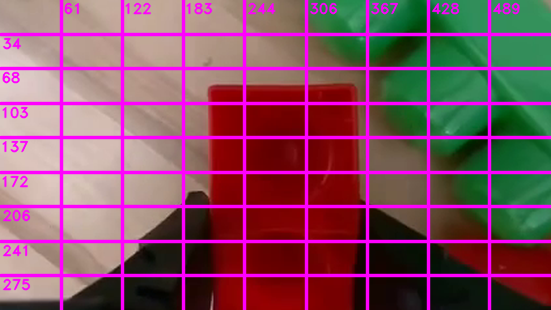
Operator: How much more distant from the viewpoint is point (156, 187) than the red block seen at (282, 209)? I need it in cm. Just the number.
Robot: 3.5
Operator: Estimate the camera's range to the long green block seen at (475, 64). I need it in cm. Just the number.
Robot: 9.7
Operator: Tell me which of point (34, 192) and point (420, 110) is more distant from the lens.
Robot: point (34, 192)
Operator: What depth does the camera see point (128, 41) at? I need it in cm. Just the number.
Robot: 12.2
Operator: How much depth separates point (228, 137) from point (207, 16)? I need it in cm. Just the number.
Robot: 3.4
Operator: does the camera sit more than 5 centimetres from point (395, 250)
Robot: yes
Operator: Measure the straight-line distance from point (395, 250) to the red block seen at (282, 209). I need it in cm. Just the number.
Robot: 2.4
